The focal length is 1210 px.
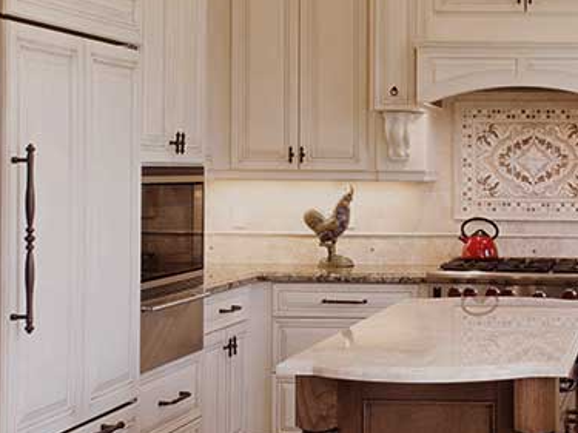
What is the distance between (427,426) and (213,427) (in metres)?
2.27

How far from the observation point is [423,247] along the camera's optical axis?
6379 mm

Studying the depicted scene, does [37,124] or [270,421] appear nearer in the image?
[37,124]

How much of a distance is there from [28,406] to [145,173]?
120 cm

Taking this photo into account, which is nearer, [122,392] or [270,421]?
[122,392]

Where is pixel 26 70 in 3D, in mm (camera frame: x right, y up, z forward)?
(-738, 415, 3510)

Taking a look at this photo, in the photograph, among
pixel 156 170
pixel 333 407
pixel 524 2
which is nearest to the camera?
pixel 333 407

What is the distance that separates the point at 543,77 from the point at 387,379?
3202mm

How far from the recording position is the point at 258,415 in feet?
19.2

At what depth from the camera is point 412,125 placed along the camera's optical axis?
6024 millimetres

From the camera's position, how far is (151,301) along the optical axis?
14.8 ft

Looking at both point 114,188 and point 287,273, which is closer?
point 114,188

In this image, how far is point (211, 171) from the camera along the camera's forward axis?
6.17m

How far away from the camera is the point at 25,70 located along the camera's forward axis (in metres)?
3.50

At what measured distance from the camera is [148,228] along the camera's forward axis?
4475 mm

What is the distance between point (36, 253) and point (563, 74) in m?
3.07

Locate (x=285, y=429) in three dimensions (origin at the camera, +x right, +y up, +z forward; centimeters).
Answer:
(-1, -103, 586)

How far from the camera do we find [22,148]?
349cm

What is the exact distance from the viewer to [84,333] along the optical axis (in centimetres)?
388

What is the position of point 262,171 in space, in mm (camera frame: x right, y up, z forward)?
(-130, 226, 6163)

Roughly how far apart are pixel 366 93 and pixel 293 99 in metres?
0.37

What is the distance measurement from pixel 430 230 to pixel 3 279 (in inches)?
131

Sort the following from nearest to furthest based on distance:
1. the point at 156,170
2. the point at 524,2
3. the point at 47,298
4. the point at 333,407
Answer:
the point at 333,407 < the point at 47,298 < the point at 156,170 < the point at 524,2
